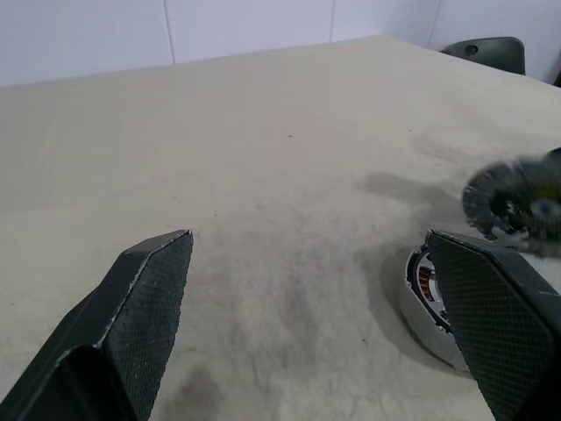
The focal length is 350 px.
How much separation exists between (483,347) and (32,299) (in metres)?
0.257

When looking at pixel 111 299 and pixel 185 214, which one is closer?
pixel 111 299

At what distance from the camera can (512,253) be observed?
0.077m

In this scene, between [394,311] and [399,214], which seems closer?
[394,311]

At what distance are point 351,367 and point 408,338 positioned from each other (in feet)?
0.137

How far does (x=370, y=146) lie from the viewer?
40.3 centimetres

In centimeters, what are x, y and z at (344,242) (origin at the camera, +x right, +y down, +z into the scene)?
(4.9, 2.3, 27.3)

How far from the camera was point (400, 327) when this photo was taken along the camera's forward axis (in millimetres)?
212

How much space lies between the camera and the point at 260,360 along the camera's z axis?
0.194m

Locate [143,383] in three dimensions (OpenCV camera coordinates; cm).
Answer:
(-2.8, 3.5, 6.9)

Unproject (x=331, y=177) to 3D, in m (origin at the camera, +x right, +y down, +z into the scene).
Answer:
(0.050, -0.036, 0.347)

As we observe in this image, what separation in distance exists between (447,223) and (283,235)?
14.1 centimetres

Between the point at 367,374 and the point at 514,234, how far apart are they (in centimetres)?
13.3

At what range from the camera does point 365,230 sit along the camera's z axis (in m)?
0.285

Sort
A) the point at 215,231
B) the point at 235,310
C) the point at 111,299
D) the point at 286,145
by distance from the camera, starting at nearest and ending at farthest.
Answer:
1. the point at 111,299
2. the point at 235,310
3. the point at 215,231
4. the point at 286,145

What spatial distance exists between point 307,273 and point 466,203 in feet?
0.423

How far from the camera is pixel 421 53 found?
31.85 inches

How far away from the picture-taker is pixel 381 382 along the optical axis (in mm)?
185

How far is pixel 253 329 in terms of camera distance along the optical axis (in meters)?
0.210

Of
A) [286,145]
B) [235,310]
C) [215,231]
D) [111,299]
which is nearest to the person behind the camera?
[111,299]

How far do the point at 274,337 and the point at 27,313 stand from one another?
0.518ft

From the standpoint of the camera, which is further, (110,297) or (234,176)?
(234,176)

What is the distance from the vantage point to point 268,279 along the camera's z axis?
0.241 metres
